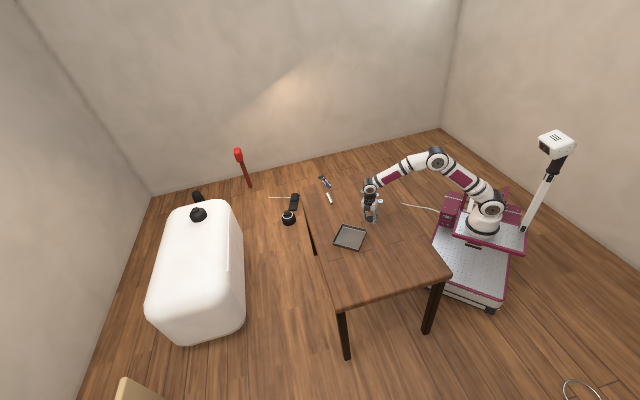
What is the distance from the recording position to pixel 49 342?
1.748 m

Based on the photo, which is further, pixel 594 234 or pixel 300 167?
pixel 300 167

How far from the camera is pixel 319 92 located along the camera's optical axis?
125.85 inches

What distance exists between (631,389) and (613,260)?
3.200 ft

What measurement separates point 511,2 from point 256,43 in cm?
237.3

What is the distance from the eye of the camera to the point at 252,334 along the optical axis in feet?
6.578

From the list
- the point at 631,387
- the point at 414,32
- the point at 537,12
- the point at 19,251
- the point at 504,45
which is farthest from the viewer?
the point at 414,32

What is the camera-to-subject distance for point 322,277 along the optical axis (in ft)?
7.530

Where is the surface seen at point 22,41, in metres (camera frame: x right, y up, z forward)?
(-2.336, 1.245, 2.139)

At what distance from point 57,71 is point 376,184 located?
3.020 metres

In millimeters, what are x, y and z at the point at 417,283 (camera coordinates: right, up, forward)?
(478, -410, 1336)

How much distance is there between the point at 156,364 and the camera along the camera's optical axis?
192.9cm

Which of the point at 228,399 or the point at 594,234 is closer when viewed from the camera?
the point at 228,399

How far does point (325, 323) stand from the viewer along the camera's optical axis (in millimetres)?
1999

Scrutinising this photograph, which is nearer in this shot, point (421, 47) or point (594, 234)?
point (594, 234)

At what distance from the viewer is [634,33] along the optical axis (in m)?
1.705

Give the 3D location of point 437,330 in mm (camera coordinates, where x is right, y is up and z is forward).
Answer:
(806, -895, 1867)

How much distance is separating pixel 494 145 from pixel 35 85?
429.0 cm

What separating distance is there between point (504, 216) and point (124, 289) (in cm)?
324.3

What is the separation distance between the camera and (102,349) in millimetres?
2061

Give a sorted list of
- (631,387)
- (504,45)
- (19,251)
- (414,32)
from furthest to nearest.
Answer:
(414,32) → (504,45) → (19,251) → (631,387)

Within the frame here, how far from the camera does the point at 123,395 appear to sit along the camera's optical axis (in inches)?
55.14

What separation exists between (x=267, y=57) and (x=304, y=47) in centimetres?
40.3
